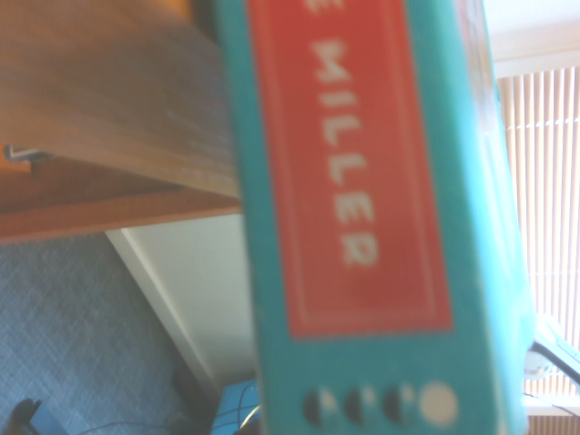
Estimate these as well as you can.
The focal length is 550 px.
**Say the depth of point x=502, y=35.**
104.7 centimeters.

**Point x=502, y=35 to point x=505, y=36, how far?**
0.7 centimeters.

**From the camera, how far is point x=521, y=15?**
102.0 centimeters.

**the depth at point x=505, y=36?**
104.8 centimeters.

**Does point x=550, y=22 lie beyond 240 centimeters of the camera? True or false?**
False.

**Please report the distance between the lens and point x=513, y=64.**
107.1 centimeters.

